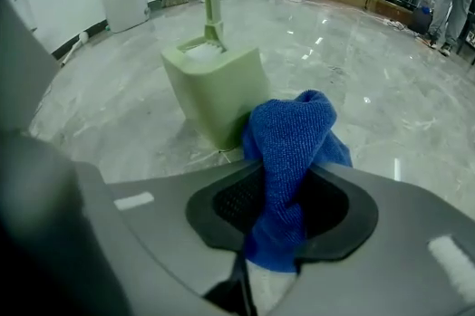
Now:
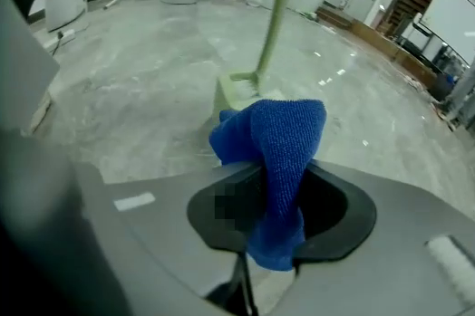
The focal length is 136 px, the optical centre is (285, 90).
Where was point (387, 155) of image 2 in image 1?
[402, 88]
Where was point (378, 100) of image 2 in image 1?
[368, 43]
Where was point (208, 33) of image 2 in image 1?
[167, 37]
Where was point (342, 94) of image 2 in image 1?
[331, 45]
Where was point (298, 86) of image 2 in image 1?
[282, 50]
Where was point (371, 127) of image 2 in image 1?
[374, 66]
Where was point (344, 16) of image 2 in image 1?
out of view
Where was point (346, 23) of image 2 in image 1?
out of view
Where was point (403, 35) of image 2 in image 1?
out of view
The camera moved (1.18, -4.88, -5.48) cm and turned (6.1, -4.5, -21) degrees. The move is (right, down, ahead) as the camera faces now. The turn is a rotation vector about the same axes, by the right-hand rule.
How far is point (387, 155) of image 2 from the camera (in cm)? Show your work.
Match in image 1: (402, 88)
Lens distortion: too large to triangulate
Estimated depth ≈ 32.1 cm
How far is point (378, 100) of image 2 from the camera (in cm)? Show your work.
Match in image 1: (368, 43)
Lens distortion: too large to triangulate
Estimated depth ≈ 56.0 cm
